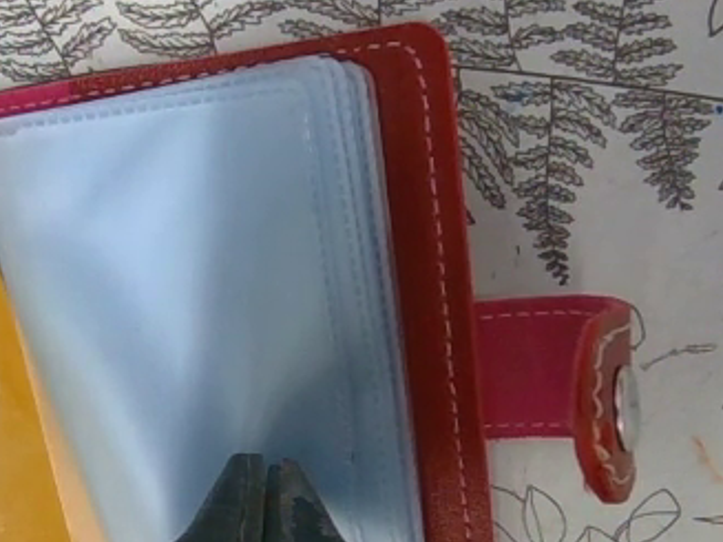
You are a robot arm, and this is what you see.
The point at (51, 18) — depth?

roughly 15.2 centimetres

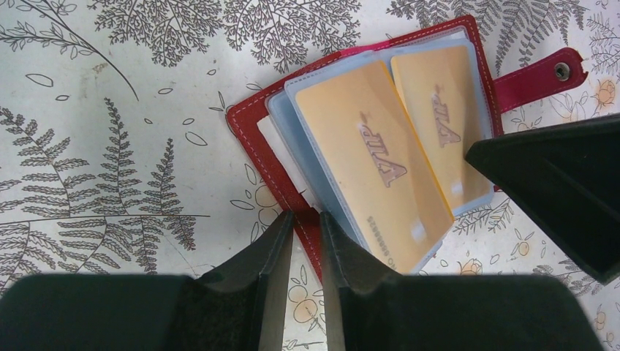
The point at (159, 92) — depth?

roughly 13.3 centimetres

